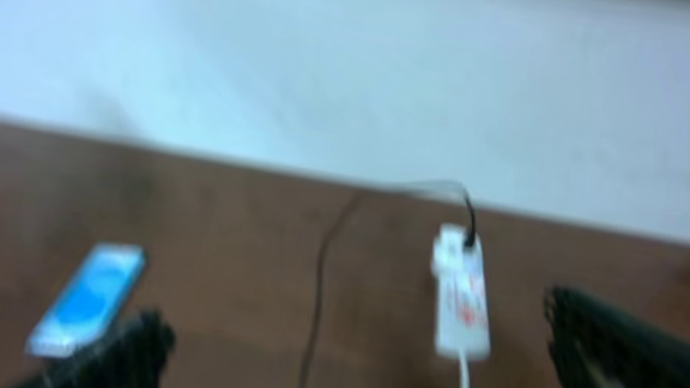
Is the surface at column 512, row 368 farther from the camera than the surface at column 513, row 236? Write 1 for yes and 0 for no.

0

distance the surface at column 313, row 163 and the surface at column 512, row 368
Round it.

0.46 m

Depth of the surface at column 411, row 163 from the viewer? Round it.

0.70 m

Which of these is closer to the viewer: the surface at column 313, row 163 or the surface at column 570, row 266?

the surface at column 570, row 266

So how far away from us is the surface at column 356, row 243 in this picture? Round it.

0.62 m

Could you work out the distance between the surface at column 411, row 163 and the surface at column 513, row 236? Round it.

0.21 m

